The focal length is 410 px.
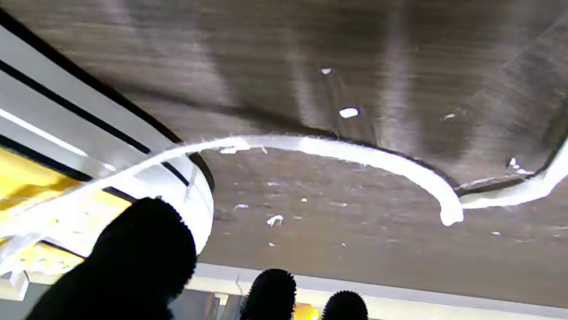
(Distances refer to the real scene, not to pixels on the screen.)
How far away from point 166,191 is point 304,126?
0.06m

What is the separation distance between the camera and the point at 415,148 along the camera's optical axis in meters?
0.16

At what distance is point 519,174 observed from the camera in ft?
0.54

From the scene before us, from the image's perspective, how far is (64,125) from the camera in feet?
0.45

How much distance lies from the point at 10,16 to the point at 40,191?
5.2cm

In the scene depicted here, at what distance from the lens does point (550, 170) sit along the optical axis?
15.8 cm

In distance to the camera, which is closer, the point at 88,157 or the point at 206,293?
the point at 88,157

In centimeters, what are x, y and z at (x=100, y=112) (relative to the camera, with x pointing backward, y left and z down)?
(-14.8, 6.3, -1.5)

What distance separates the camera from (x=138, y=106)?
6.46 inches

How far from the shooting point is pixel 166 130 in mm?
178

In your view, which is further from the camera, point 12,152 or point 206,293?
point 206,293

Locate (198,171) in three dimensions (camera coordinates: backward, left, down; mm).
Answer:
(-188, 38, 6)

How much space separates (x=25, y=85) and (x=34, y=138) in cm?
1.5

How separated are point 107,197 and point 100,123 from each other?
0.085 feet

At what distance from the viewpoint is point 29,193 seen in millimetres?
136

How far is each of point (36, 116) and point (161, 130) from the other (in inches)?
2.06

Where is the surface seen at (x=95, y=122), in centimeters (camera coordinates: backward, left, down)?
(-14.6, 6.3, -1.2)

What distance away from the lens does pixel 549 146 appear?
0.466 feet

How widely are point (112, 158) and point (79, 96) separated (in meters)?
0.02

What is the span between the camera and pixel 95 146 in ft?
0.48
